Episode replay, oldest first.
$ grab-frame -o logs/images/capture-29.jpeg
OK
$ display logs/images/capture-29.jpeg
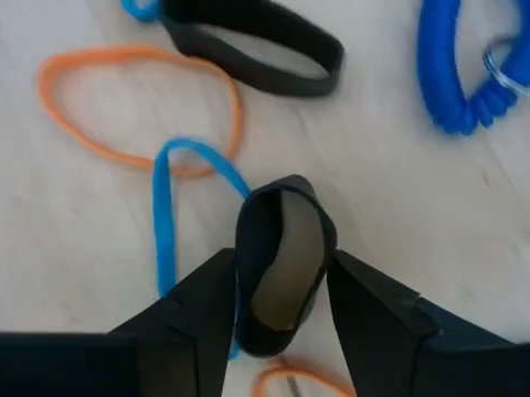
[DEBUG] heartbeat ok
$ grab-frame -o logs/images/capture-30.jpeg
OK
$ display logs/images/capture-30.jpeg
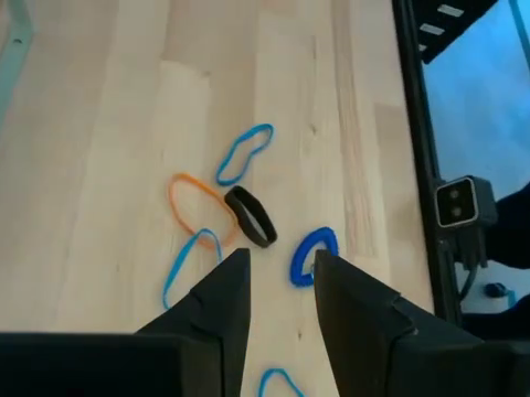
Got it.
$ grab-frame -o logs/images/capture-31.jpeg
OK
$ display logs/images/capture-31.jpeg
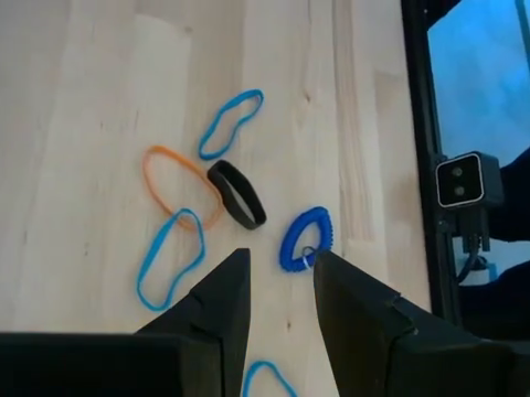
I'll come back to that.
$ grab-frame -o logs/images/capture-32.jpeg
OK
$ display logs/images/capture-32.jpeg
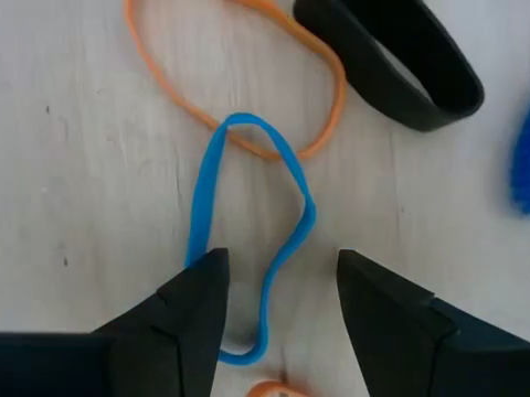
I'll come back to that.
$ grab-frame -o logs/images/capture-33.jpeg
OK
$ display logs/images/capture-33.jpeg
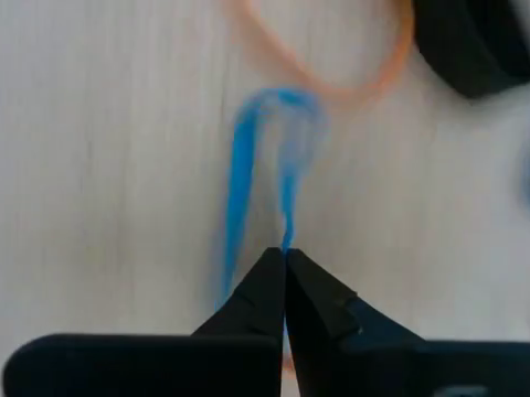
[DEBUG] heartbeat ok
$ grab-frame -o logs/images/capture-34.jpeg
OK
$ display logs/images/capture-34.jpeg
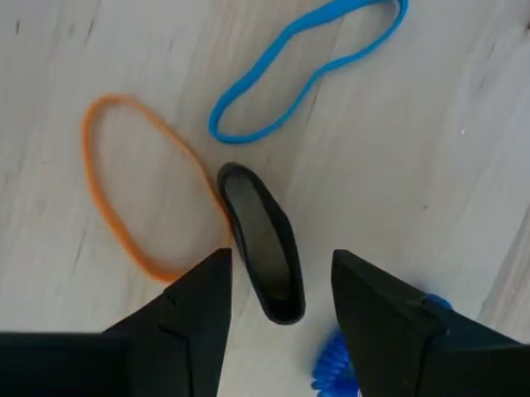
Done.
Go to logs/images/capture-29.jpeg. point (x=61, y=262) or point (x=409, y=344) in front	Point (x=409, y=344)
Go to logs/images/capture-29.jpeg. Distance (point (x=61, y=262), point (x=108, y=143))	5 cm
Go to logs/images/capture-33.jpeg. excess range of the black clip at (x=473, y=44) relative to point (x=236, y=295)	3 cm
